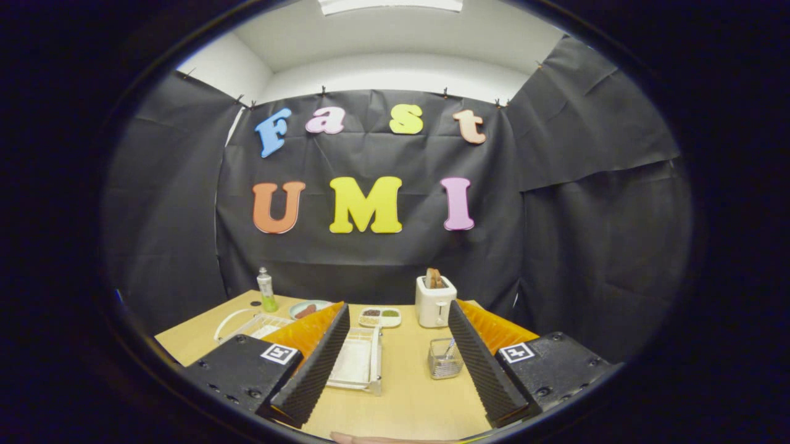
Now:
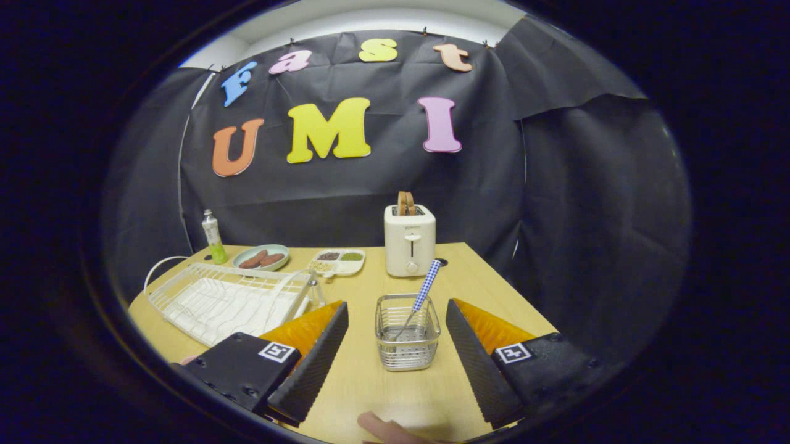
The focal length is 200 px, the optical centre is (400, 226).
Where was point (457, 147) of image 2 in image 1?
[470, 224]
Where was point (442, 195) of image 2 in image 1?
[457, 264]
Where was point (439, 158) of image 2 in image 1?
[455, 233]
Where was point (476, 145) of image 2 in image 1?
[485, 219]
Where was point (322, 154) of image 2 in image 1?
[361, 228]
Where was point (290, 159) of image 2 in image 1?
[332, 229]
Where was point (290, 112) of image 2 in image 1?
[331, 183]
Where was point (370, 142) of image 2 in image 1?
[401, 220]
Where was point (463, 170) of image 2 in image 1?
[474, 241]
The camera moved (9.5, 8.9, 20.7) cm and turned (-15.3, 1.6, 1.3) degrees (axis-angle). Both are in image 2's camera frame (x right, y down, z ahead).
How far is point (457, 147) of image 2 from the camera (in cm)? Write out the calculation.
In image 1: (470, 224)
Lens distortion: too large to triangulate
Estimated depth ≈ 74.1 cm
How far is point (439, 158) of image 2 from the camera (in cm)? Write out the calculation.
In image 1: (455, 233)
Lens distortion: too large to triangulate
Estimated depth ≈ 75.0 cm
